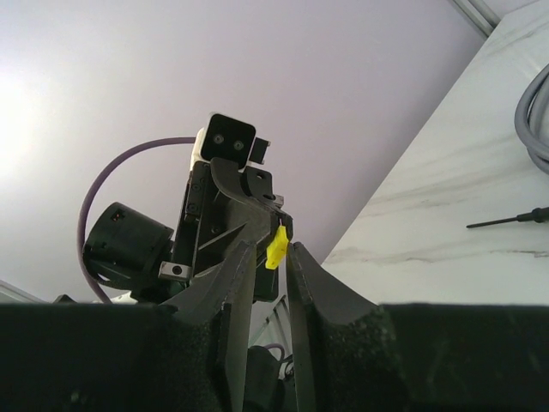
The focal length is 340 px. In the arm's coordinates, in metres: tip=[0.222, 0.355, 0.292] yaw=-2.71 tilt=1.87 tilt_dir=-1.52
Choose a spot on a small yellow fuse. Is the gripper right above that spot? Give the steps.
Small yellow fuse: pixel (277, 249)
Where the gripper would land: (274, 256)
Gap right in the image ≈ 0.003 m
Gap up in the image ≈ 0.003 m
Image right, in the arm's axes = (cos(yaw), sin(yaw)) = (cos(-2.71), sin(-2.71)) = (-0.908, -0.418)
Image up, in the arm's axes = (-sin(yaw), cos(yaw)) = (0.418, -0.908)
Move = gap right × image right + gap up × image up = 0.003 × (-0.908, -0.418) + 0.003 × (0.418, -0.908) = (-0.001, -0.004) m
New position = tip + move = (0.222, 0.355) + (-0.001, -0.004) = (0.221, 0.351) m
Distance to move = √((-0.001)² + (-0.004)²) = 0.004 m
Lined up (within 0.02 m)? 0.004 < 0.02, so yes
